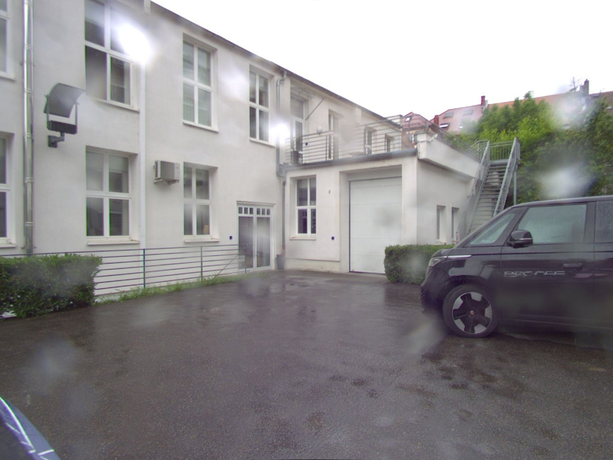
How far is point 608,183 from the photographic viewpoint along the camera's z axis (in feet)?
46.1

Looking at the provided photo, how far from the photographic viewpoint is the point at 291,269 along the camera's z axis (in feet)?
50.0

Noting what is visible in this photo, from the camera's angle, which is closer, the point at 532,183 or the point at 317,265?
the point at 317,265

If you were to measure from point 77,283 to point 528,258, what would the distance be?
738cm

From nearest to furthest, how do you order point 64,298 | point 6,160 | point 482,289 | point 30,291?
1. point 482,289
2. point 30,291
3. point 64,298
4. point 6,160

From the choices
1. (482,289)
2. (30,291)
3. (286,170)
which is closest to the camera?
(482,289)

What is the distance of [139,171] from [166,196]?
1058 millimetres

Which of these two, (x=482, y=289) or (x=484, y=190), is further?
(x=484, y=190)

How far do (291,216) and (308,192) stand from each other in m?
2.18

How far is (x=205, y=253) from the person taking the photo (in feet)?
41.3

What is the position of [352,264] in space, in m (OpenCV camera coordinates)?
(1.74, 1.25, 14.29)

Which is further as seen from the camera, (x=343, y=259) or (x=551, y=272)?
(x=343, y=259)

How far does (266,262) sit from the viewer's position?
15.5 m

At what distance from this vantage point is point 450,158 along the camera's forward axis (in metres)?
13.8

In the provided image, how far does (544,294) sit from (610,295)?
0.66m

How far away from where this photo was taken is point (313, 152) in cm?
1485

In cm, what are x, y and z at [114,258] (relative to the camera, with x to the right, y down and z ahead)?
(-510, 73, 1034)

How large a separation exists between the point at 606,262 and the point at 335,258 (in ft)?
32.0

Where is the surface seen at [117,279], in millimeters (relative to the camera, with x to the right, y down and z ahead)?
(-5034, 1274, 10328)

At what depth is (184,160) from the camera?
1200 centimetres

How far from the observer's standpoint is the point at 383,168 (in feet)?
42.7

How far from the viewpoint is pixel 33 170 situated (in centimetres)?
882

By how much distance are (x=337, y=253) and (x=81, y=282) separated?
851cm
